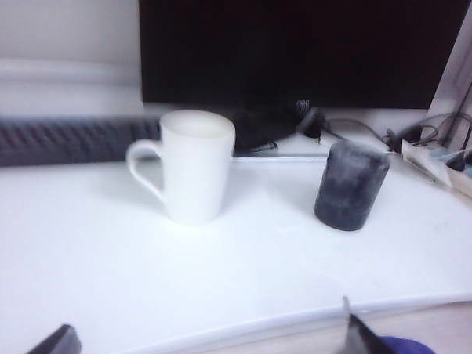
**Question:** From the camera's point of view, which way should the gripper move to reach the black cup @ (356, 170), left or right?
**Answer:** right

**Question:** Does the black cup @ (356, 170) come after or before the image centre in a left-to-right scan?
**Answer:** after

